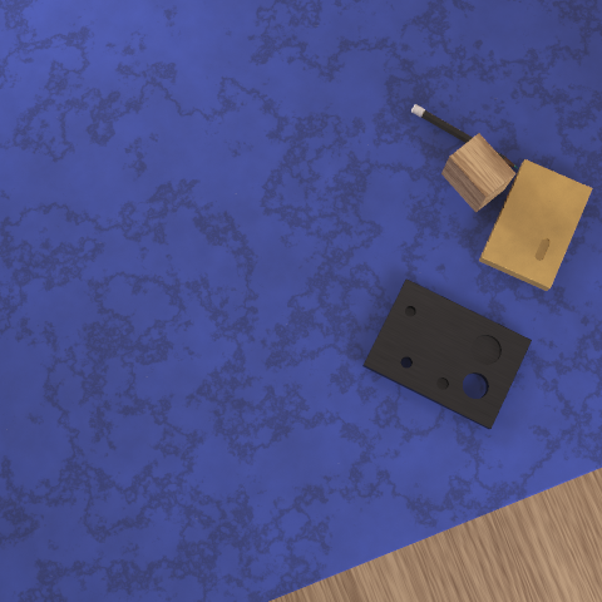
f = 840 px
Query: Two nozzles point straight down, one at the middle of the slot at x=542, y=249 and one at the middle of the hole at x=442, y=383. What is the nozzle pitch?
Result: 7 in
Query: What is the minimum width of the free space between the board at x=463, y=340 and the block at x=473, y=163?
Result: 4 in
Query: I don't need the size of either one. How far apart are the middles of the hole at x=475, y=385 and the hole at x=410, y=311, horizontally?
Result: 4 in
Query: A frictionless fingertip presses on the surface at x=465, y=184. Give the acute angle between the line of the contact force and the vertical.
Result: 89 deg
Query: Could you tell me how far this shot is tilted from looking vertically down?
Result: 11 deg
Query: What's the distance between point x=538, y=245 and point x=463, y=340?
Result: 5 in
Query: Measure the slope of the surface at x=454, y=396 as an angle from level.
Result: 0 deg
